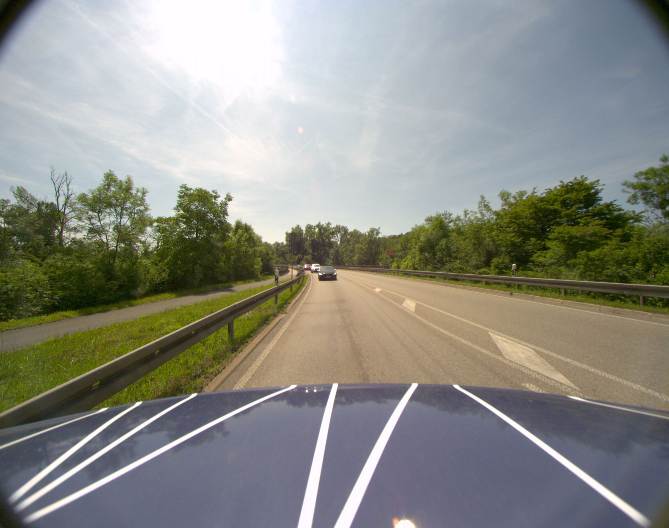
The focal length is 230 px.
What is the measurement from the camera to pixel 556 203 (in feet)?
45.4

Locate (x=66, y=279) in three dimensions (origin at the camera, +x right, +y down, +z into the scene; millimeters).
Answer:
(-11162, 543, 9746)

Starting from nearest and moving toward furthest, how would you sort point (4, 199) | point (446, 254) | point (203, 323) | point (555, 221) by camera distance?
point (203, 323)
point (555, 221)
point (446, 254)
point (4, 199)

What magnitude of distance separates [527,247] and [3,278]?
24.1m

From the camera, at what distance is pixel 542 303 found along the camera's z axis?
27.2 feet

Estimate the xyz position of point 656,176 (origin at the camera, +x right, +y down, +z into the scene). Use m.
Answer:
(31.50, -8.87, 23.05)

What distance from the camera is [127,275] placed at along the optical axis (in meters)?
11.6

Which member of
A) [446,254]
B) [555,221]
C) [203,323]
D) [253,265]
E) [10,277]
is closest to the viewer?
[203,323]

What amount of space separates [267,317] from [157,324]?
9.55ft

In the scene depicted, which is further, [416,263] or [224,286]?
[416,263]

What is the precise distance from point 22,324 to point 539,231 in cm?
2370

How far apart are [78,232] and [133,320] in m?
7.35

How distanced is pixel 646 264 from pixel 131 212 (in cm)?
2193

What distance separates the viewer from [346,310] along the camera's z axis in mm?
8553

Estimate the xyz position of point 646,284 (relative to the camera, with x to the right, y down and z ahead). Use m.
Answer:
(10.68, 0.62, 8.08)

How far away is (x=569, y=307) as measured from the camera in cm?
741

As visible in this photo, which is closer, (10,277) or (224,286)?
(10,277)

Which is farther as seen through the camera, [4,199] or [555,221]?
[4,199]

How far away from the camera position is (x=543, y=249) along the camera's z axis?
13618 millimetres

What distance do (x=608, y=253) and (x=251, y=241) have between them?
23013 millimetres

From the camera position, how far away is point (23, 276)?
8.41m

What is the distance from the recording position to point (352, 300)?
10830 millimetres

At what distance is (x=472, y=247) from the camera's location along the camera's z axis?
58.5 ft
